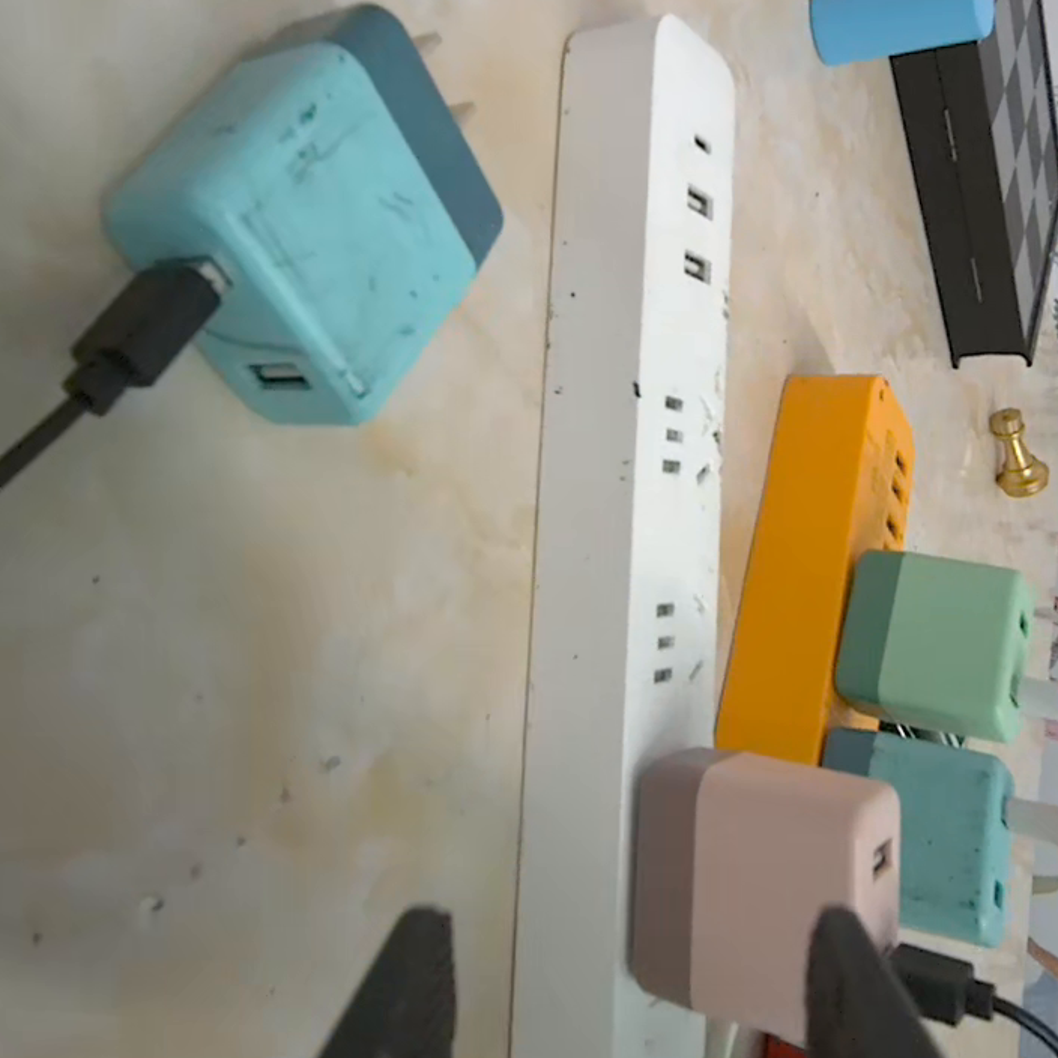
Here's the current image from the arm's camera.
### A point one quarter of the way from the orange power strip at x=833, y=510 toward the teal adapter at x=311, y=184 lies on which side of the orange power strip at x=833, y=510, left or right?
Left

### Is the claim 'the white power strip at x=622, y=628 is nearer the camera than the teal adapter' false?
Yes

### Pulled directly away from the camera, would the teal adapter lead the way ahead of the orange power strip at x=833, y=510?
No

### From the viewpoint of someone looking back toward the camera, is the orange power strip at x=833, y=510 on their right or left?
Left

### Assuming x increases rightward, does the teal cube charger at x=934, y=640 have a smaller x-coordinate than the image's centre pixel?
No

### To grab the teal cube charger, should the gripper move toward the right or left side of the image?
Right

